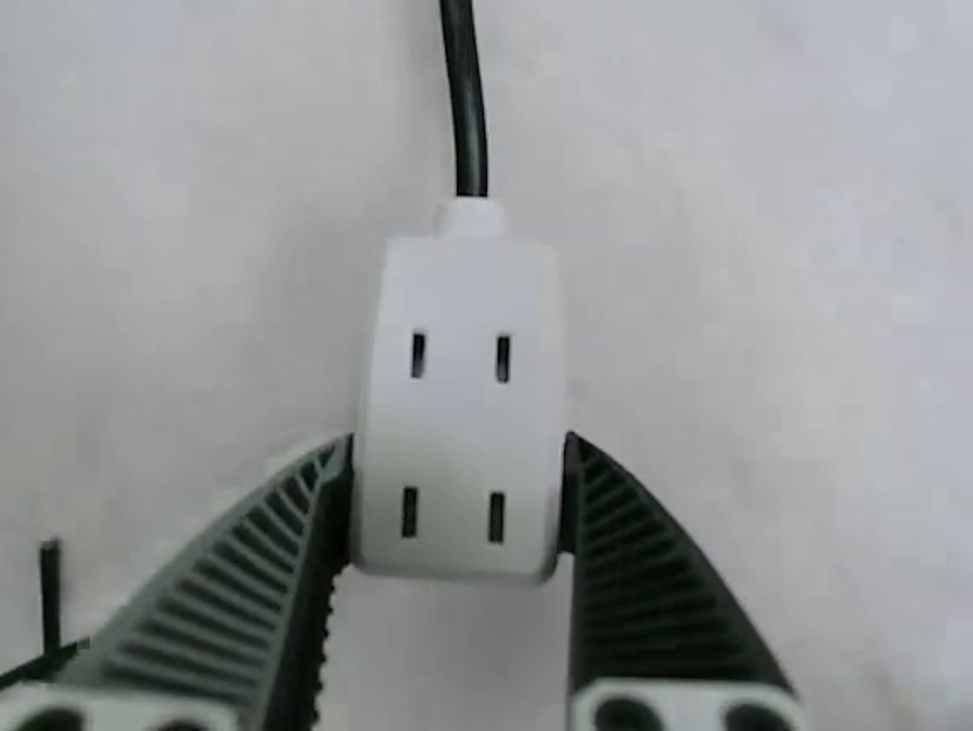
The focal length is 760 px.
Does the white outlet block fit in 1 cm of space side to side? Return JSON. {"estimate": false}
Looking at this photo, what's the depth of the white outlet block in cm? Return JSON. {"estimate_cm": 11.4}
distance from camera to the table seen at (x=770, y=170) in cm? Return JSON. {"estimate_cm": 13.7}
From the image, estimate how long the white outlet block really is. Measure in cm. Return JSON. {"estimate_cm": 5.8}
